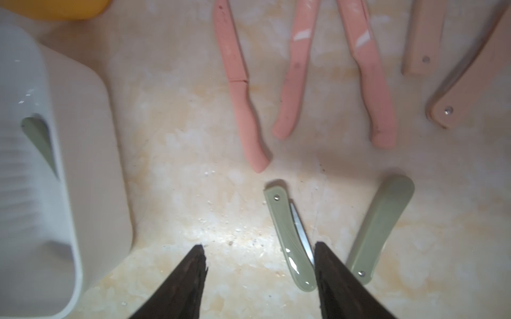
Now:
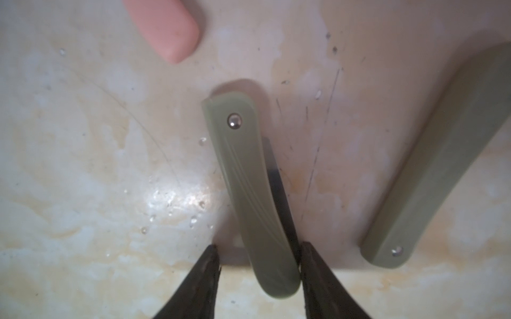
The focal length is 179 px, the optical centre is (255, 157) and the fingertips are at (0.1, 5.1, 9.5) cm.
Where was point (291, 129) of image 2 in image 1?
[304, 201]
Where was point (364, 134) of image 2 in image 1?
[340, 207]
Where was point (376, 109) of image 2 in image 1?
[345, 196]
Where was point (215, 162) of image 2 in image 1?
[268, 213]
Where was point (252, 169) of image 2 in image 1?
[285, 218]
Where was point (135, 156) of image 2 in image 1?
[234, 206]
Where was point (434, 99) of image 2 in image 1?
[373, 195]
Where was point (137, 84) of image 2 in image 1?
[241, 177]
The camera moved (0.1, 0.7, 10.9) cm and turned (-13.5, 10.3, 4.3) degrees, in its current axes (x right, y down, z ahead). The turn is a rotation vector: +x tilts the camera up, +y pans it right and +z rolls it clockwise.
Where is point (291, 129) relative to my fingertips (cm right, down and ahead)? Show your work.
Match in image 1: (304, 201)
Lens distortion: small, but non-square pixels can throw off triangulation
Depth by eye ≈ 8.2 cm
Right of the camera = (x − centre x) × depth / focal length = (291 − 255) × 8.2 / 179 = 1.6 cm
Down from the camera = (y − centre y) × depth / focal length = (129 − 157) × 8.2 / 179 = -1.3 cm
Offset = (right, down, depth) − fingertips = (1.6, -1.3, 8.2) − (0.1, 5.1, 9.5) = (1.5, -6.4, -1.3) cm
Between the fingers? no
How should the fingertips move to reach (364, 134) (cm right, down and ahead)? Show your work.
Match in image 1: (340, 207)
Lens distortion: small
With the camera's turn undone = (340, 207) rotated by (13.5, -10.3, -4.3) degrees = (303, 157)
Shift in x = 303 − 364 = -61 px
Pixels from centre = 303 − 255 = 48 px
Depth = (focal length × move right − pixels from centre × move ahead) / shift = (179 × 0.1 − 48 × 10.9) / (-61) = (17.9 − 523.2) / (-61) = -505.3 / (-61) = 8.3 cm
Right of the camera = (x − centre x) × depth / focal length = (364 − 255) × 8.3 / 179 = 5.1 cm
Down from the camera = (y − centre y) × depth / focal length = (134 − 157) × 8.3 / 179 = -1.1 cm
Offset = (right, down, depth) − fingertips = (5.1, -1.1, 8.3) − (0.1, 5.1, 9.5) = (5.0, -6.2, -1.2) cm
Between the fingers? no
